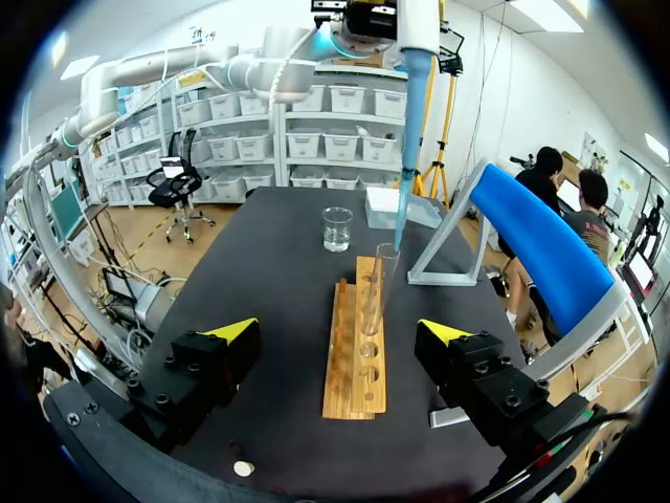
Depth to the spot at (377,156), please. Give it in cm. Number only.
179.1
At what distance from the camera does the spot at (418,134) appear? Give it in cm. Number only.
12.0
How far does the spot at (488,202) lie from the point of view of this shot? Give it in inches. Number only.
10.1
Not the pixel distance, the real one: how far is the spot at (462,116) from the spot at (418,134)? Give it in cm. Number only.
255.8
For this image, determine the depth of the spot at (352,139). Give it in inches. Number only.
64.8
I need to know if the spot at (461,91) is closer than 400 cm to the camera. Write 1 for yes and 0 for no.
1
